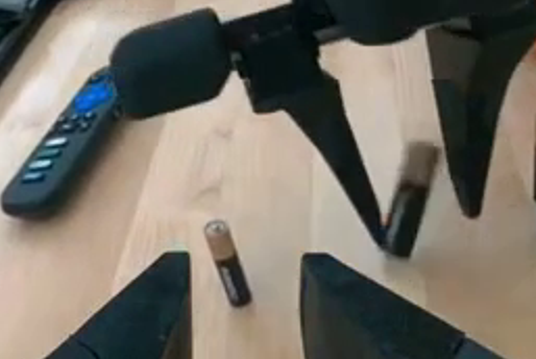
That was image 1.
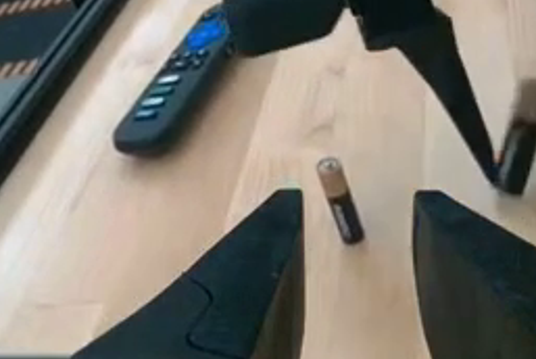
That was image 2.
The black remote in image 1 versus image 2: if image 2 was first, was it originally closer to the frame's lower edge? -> no
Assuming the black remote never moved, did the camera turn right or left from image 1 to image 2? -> left
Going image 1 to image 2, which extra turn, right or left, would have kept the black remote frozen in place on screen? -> right
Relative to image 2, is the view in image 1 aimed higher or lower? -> higher
